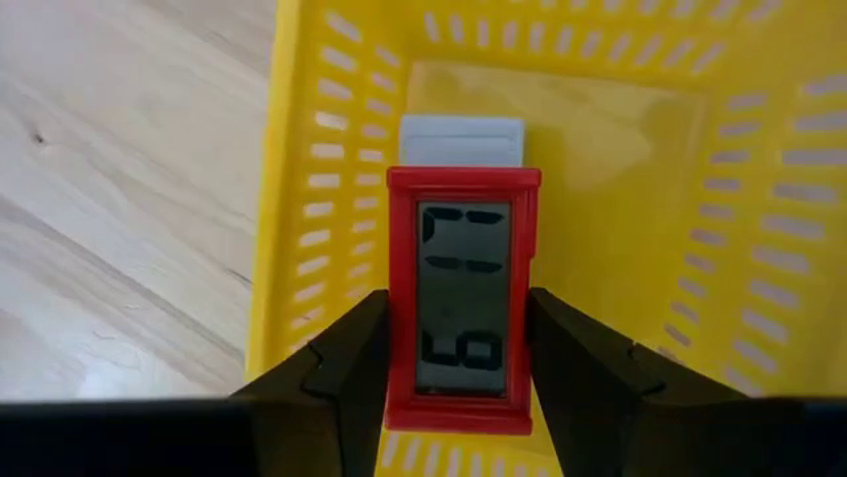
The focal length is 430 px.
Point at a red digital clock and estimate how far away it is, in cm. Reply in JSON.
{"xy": [463, 211], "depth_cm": 9.8}
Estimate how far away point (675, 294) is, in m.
0.127
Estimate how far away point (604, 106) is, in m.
0.124
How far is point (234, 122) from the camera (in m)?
0.148
